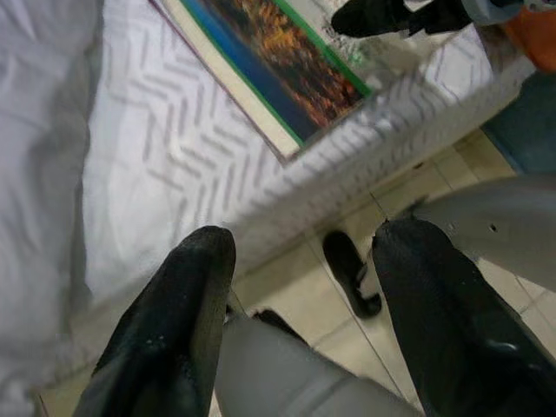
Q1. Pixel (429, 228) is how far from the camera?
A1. 88 millimetres

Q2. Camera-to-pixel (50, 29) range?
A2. 238 millimetres

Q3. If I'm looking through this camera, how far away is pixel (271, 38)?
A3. 309 millimetres

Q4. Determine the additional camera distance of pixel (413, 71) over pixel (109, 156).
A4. 73 millimetres

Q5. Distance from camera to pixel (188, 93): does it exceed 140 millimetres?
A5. yes

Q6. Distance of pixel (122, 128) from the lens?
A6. 273 millimetres

